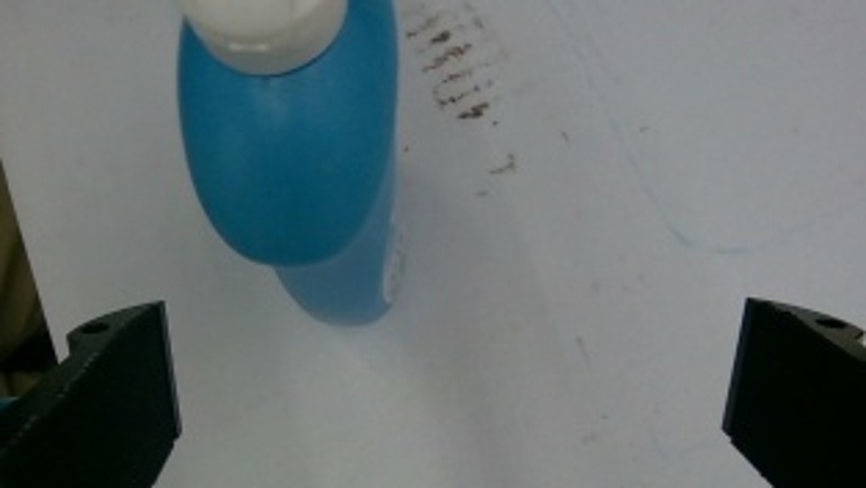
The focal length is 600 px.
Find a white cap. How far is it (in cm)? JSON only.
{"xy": [263, 4], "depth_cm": 10.7}
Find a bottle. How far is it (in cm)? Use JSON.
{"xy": [285, 39], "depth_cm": 11.3}
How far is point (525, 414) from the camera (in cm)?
28.0
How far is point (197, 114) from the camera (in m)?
0.132
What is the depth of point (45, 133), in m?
0.318
